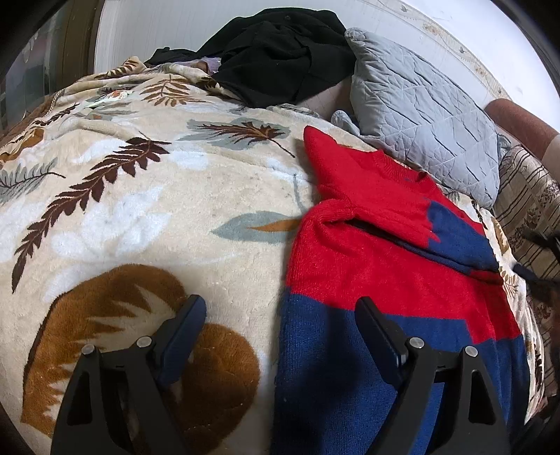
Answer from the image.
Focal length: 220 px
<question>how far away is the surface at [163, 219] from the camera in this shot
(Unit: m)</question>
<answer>0.132 metres</answer>
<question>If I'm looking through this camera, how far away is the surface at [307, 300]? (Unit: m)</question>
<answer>0.123 metres</answer>
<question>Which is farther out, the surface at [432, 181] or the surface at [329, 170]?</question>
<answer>the surface at [432, 181]</answer>
